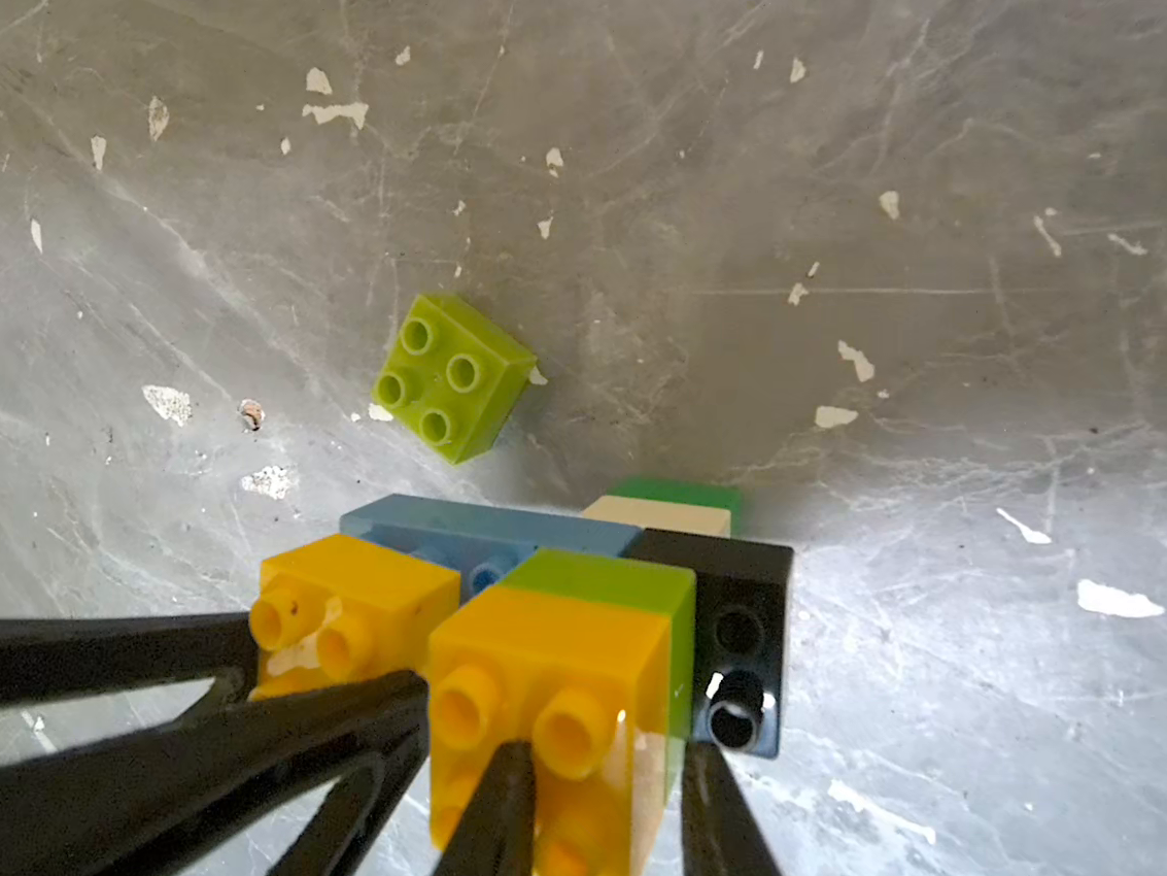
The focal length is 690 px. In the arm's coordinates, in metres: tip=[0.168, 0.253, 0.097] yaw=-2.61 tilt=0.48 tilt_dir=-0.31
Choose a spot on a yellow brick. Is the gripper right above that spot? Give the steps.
Yellow brick: at (549, 670)
Going straight down, the gripper lands at: (603, 777)
Error right in the picture: about -0.006 m
Error up in the picture: about 0.016 m
Picture right, in the arm's axes = (cos(yaw), sin(yaw)) = (cos(-2.61), sin(-2.61)) = (-0.862, -0.507)
Picture up, in the arm's axes = (-sin(yaw), cos(yaw)) = (0.507, -0.862)
Move = error right * picture right + error up * picture up = -0.006 * (-0.862, -0.507) + 0.016 * (0.507, -0.862) = (0.013, -0.011) m
New position = tip + move = (0.168, 0.253) + (0.013, -0.011) = (0.181, 0.242) m
Distance to move = sqrt(0.013^2 + (-0.011)^2) = 0.017 m
Lined up (within 0.02 m)? 0.017 < 0.02, so yes
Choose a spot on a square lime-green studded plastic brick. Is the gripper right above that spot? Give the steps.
Square lime-green studded plastic brick: at (453, 377)
Going straight down, the gripper lands at: (603, 777)
Error right in the picture: about -0.065 m
Error up in the picture: about 0.042 m
Picture right, in the arm's axes = (cos(yaw), sin(yaw)) = (cos(-2.61), sin(-2.61)) = (-0.862, -0.507)
Picture up, in the arm's axes = (-sin(yaw), cos(yaw)) = (0.507, -0.862)
Move = error right * picture right + error up * picture up = -0.065 * (-0.862, -0.507) + 0.042 * (0.507, -0.862) = (0.077, -0.003) m
New position = tip + move = (0.168, 0.253) + (0.077, -0.003) = (0.245, 0.250) m
Distance to move = sqrt(0.077^2 + (-0.003)^2) = 0.077 m
Lined up (within 0.02 m)? 0.077 >= 0.02, so no
